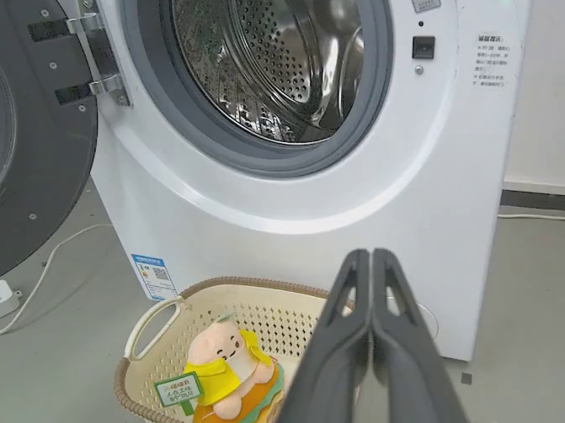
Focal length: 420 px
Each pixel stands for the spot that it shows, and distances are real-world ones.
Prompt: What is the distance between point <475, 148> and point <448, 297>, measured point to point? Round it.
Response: Around 22 cm.

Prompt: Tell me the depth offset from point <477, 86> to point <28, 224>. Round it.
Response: Point <28, 224> sits 21 cm further back.

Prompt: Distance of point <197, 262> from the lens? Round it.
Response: It's about 72 cm away.

